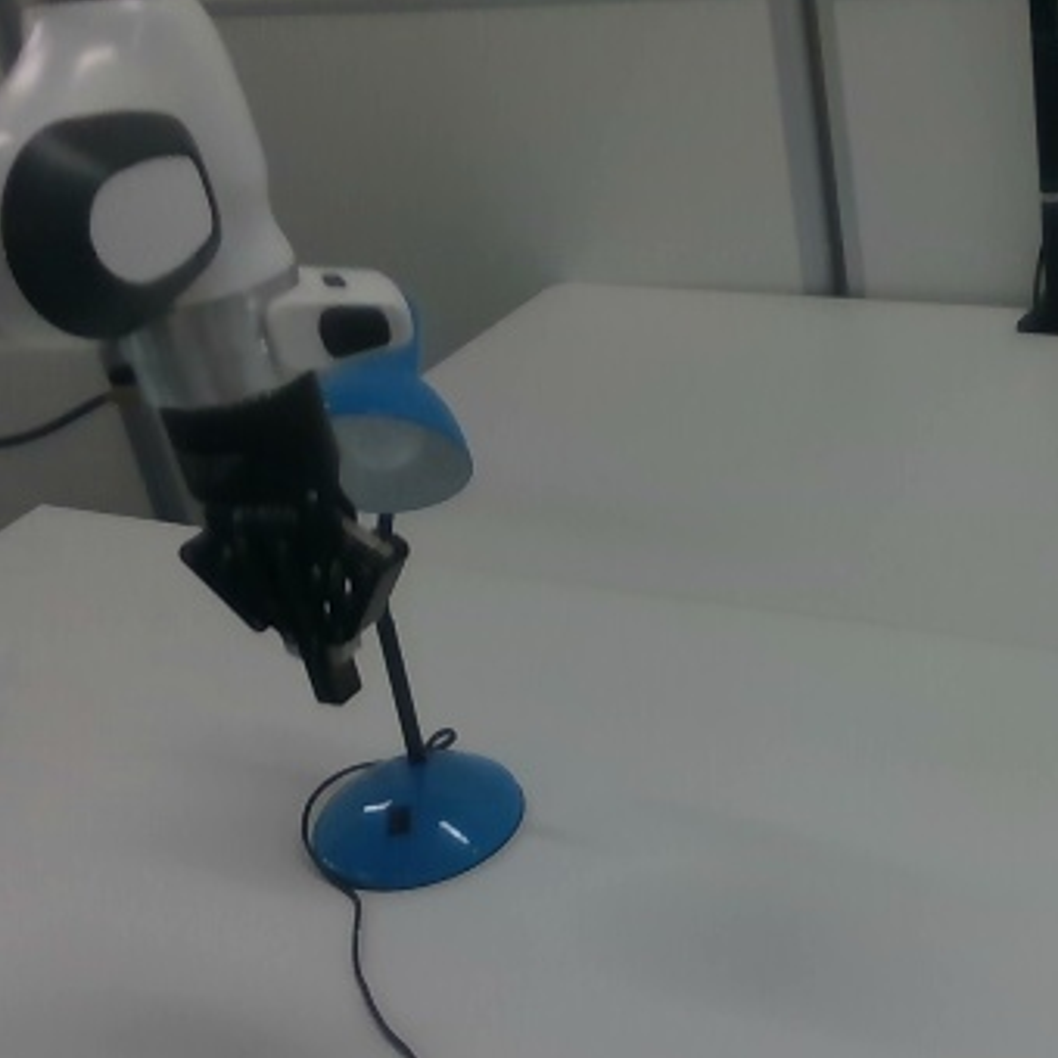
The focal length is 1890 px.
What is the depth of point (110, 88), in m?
0.779
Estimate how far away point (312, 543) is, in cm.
92.9
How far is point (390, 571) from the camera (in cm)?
93.8
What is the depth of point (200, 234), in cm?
80.0
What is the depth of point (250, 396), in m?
0.884
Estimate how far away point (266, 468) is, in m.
0.894
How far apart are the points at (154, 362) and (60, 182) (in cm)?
13.0
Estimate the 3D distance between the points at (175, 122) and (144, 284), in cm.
8.1
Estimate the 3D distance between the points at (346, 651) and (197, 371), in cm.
17.7
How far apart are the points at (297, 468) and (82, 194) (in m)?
0.185
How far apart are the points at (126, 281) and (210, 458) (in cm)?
13.7
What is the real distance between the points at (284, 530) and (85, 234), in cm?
21.0
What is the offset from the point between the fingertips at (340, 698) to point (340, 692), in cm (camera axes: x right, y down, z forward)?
0.3, -0.3, -1.3
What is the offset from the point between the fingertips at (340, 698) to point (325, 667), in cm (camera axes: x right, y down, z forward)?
-0.2, -1.6, -2.4
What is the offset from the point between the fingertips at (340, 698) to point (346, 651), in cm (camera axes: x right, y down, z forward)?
0.8, -2.4, -1.9
